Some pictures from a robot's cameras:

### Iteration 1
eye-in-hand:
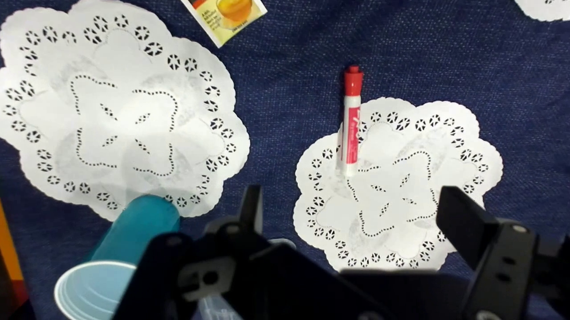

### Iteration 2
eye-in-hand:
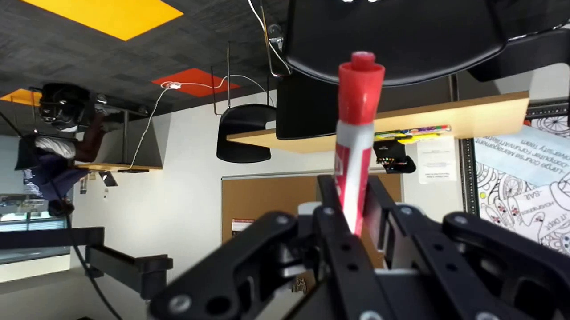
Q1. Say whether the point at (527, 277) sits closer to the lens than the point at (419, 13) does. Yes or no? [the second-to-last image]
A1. yes

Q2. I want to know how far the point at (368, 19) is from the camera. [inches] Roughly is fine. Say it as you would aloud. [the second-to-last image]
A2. twelve inches

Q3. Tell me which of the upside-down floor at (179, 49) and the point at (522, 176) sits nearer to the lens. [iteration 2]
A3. the point at (522, 176)

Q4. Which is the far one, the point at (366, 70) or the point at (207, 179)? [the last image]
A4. the point at (207, 179)

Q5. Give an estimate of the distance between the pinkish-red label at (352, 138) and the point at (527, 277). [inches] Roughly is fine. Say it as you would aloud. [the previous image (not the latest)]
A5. ten inches

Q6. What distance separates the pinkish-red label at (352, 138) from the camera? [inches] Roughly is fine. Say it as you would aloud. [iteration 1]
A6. thirteen inches

